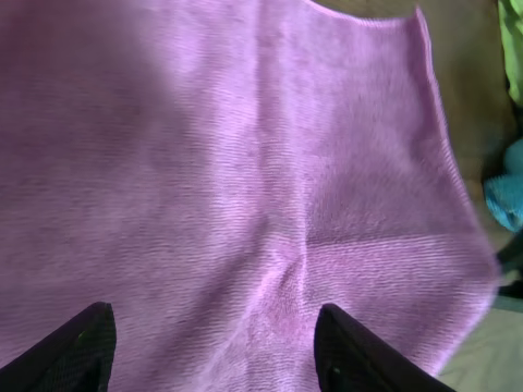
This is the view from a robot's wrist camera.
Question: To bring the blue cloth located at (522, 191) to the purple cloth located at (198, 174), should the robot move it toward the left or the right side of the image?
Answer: Left.

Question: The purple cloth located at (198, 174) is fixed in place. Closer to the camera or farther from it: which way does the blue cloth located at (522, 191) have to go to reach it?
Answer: Closer.

